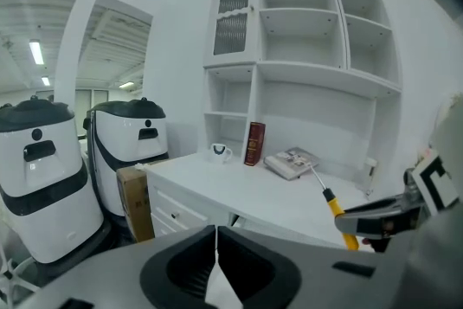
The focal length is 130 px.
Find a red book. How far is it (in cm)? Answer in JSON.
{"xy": [255, 141], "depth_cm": 64.4}
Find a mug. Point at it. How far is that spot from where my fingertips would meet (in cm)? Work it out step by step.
Where the fingertips would meet: at (225, 221), depth ≈ 11.0 cm
Mug: at (219, 151), depth ≈ 61.8 cm
Ahead = object depth − fingertip depth = 61.8 − 11.0 = 50.8 cm
Right of the fingertips ≈ 0.7 cm
Down from the fingertips ≈ -9.7 cm
Distance = √(ahead² + right² + down²) = √(50.8² + 0.7² + (-9.7)²) = 51.7 cm
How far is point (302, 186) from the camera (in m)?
0.489
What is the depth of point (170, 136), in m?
1.331
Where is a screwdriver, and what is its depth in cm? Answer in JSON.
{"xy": [329, 195], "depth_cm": 17.1}
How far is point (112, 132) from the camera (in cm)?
71.4
